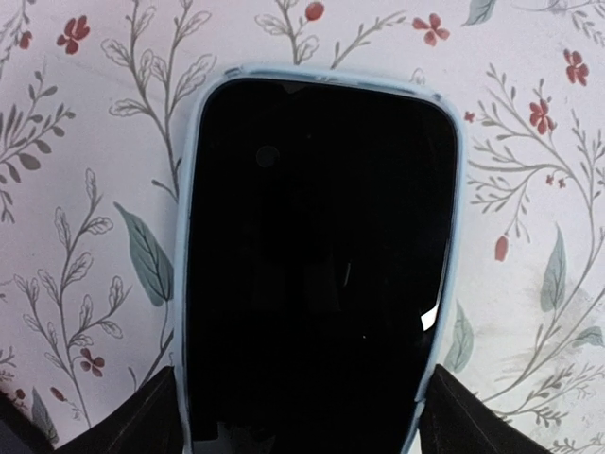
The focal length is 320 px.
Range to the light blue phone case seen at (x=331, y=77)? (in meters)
About 0.088 m from the camera.

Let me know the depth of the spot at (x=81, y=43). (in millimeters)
Around 88 mm.

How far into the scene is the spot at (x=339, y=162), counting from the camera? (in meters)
It's roughly 0.088 m from the lens.

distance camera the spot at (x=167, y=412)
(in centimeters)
The depth is 7.4 cm.

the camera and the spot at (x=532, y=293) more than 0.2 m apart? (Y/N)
N

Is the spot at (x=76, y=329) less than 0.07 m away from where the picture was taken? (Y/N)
N

